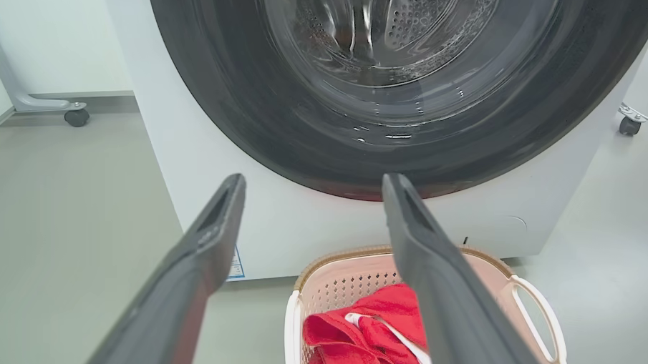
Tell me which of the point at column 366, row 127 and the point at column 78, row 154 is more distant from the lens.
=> point at column 78, row 154
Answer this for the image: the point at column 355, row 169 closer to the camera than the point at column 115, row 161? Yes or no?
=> yes
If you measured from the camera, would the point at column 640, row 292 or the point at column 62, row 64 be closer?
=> point at column 640, row 292
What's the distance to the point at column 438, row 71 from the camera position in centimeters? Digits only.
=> 42.6
